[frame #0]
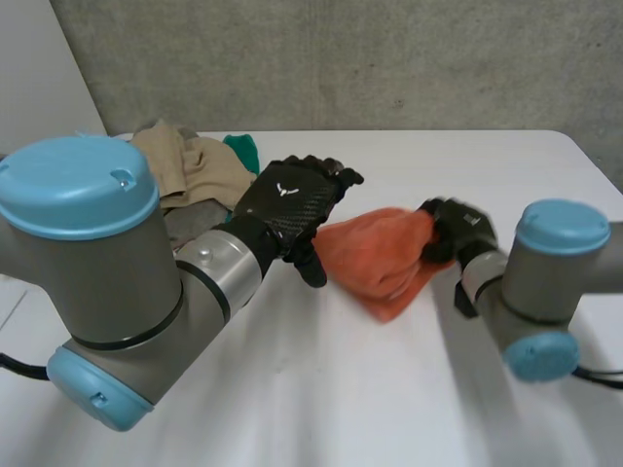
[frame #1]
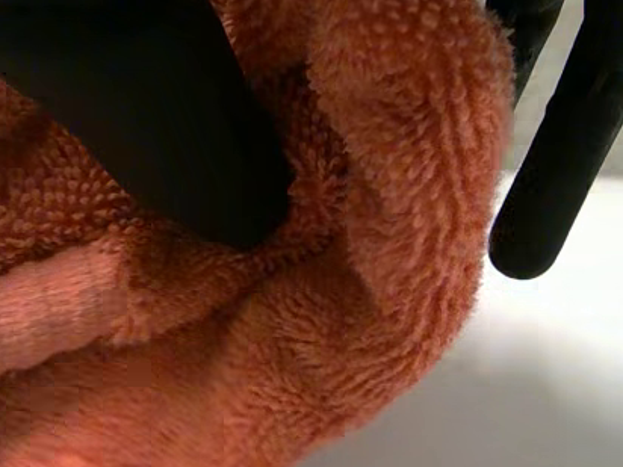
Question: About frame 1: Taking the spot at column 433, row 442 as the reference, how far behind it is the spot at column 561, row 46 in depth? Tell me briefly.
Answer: 38.8 centimeters more distance.

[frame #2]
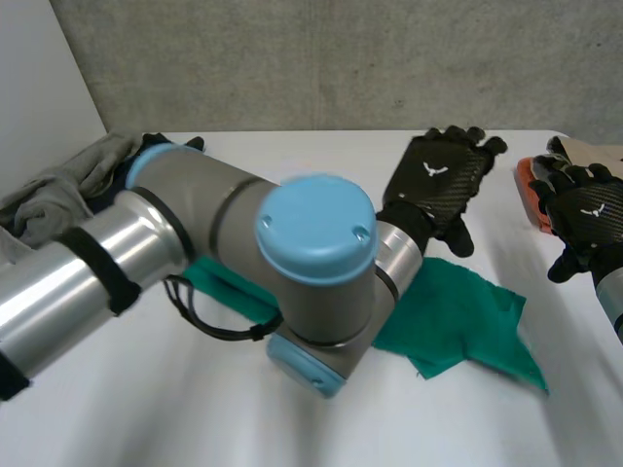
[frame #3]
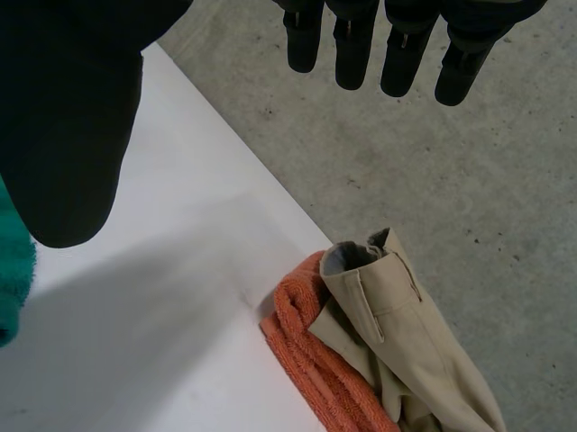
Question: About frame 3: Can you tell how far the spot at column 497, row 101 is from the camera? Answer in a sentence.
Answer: I'd say 58.8 centimeters.

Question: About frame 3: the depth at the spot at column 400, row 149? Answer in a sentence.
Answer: That's 63.9 centimeters.

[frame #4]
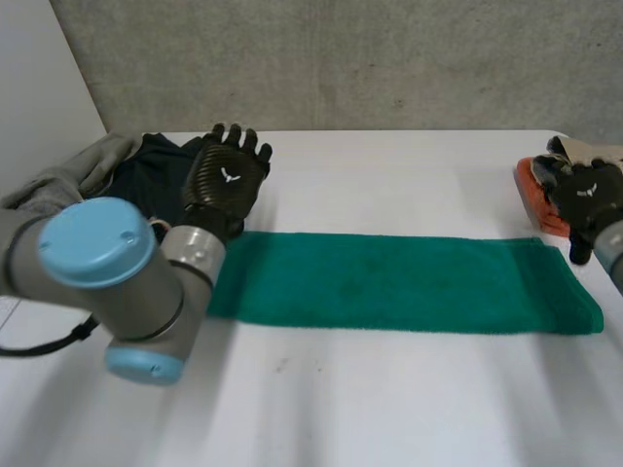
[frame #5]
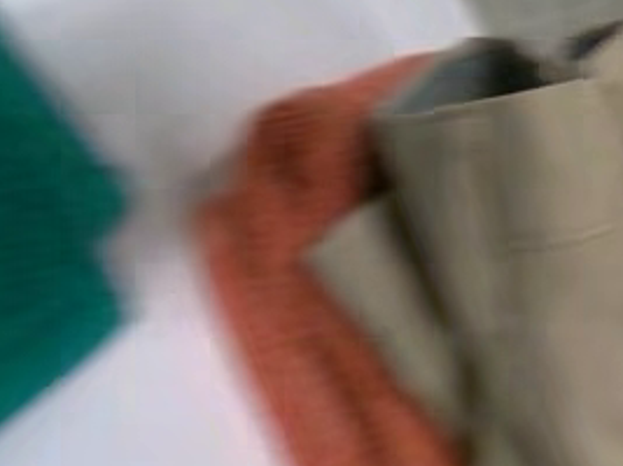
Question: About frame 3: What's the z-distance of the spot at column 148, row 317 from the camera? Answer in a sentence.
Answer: It's 23.2 centimeters away.

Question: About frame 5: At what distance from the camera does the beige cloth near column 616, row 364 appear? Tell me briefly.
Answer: About 22.5 centimeters from the camera.

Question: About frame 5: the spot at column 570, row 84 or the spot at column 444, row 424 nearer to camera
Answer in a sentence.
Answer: The spot at column 570, row 84 sits closer.

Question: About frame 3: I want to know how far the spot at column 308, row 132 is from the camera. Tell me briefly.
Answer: 66.8 centimeters.

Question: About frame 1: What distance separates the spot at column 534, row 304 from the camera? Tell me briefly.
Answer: 23.7 centimeters, roughly.

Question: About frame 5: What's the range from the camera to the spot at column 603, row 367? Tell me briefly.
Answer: 22.5 centimeters or so.

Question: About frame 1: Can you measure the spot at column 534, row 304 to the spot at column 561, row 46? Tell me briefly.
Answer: Around 38.9 centimeters.

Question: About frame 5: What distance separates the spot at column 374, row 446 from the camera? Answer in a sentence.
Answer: I'd say 28.0 centimeters.

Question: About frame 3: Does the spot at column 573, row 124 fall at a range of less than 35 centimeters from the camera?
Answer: no

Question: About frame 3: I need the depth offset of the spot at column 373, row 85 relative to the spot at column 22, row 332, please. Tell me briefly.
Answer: Close to 45.6 centimeters.

